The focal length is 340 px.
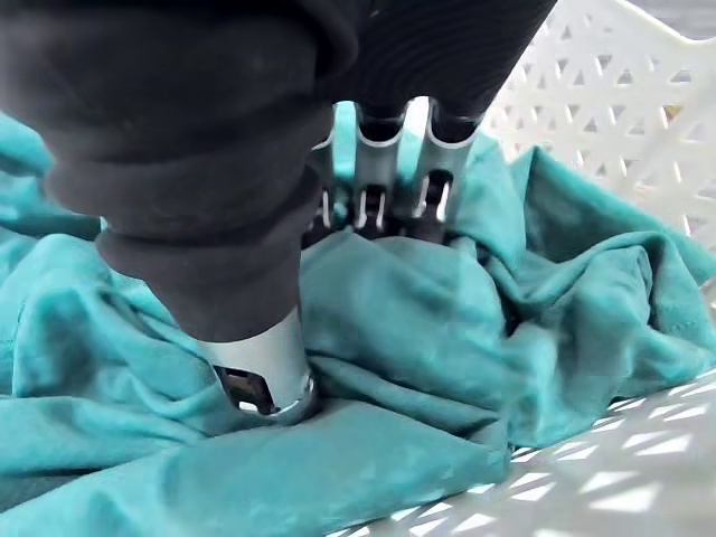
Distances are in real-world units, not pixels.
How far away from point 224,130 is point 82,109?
0.029m

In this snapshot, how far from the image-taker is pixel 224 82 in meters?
0.077

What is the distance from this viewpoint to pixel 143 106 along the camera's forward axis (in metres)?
0.075

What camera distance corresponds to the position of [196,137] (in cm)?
8.4

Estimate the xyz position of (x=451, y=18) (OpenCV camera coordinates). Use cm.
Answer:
(2.0, -5.1, 6.5)

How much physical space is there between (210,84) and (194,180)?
25mm

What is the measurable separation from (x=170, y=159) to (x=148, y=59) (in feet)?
0.075

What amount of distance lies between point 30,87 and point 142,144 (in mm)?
22

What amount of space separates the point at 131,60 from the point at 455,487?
13.3 cm

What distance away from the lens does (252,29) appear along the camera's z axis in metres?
0.072

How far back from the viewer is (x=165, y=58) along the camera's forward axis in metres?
0.069

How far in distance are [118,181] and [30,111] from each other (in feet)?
0.075

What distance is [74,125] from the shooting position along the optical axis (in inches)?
2.92

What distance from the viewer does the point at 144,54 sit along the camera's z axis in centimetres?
6.8

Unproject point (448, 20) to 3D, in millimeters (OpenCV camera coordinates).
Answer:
(20, -52, 66)

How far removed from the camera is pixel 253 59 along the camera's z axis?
0.250 feet

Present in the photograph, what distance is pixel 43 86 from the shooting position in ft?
0.226

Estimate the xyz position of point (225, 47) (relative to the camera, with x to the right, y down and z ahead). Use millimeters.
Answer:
(-26, -50, 72)
